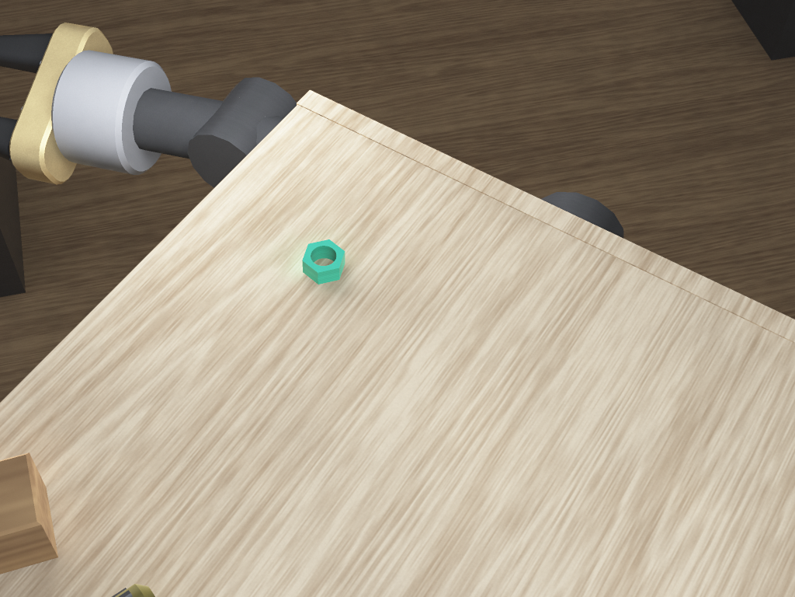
(1) I'm trying to tell which is farther from the camera, the nut near [321, 253] or the spot at pixel [108, 172].
a) the spot at pixel [108, 172]
b) the nut near [321, 253]
Solution: a) the spot at pixel [108, 172]
(2) Tell me how far into the scene the spot at pixel [463, 529] sits, measured from the camera.
a) 16.3 centimeters
b) 32.8 centimeters
c) 8.1 centimeters
d) 4.0 centimeters
Solution: b) 32.8 centimeters
(3) The spot at pixel [30, 429] or the spot at pixel [221, 91]: which one is nearer the camera?
a) the spot at pixel [221, 91]
b) the spot at pixel [30, 429]
Solution: b) the spot at pixel [30, 429]
(4) Depth to the spot at pixel [744, 291], please.
a) 113.6 centimeters
b) 231.3 centimeters
Solution: b) 231.3 centimeters
(5) How far back from the lens is the spot at pixel [275, 417]?
a) 19.8 centimeters
b) 34.8 centimeters
Solution: b) 34.8 centimeters
(6) In this picture, how far from the camera is the spot at pixel [578, 556]?
a) 16.3 centimeters
b) 32.4 centimeters
c) 64.2 centimeters
d) 8.2 centimeters
Solution: b) 32.4 centimeters
